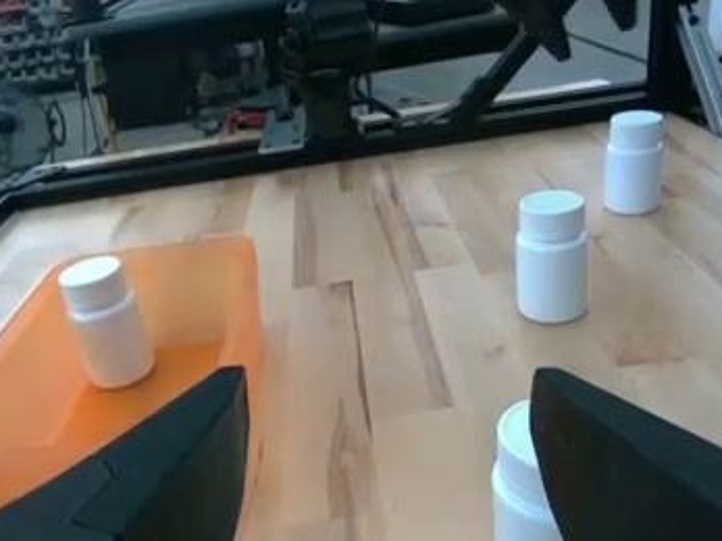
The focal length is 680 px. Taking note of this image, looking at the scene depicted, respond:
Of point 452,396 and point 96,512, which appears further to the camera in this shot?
point 452,396

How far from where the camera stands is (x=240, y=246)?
388mm

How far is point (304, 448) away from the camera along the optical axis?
1.037 ft

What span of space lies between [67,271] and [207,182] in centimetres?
32.5

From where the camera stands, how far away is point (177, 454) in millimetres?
73

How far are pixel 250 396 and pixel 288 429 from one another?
3.5 centimetres

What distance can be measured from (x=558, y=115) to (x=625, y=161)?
215 mm

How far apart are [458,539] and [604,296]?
191 mm

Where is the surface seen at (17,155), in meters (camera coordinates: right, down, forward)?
(-1.532, -0.515, 2.929)

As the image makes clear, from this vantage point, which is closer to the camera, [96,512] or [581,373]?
[96,512]

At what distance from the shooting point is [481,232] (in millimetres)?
482

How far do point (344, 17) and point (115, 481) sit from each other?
0.627m

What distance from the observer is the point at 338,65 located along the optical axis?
66.1cm

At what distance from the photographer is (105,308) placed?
0.363 m

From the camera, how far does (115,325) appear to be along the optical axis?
1.207 ft

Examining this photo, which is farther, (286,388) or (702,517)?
(286,388)

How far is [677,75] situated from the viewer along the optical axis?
2.267ft

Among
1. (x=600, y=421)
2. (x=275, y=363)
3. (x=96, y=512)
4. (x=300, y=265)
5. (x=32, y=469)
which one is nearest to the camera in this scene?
(x=96, y=512)

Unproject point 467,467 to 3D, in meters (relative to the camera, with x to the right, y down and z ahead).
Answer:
(0.046, 0.086, 0.296)

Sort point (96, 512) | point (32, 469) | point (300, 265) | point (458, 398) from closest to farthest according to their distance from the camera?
1. point (96, 512)
2. point (32, 469)
3. point (458, 398)
4. point (300, 265)

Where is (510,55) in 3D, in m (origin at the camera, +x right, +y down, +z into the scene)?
(0.149, -0.215, 0.684)

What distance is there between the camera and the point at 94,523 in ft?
0.190

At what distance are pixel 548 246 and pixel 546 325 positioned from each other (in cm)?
4.5
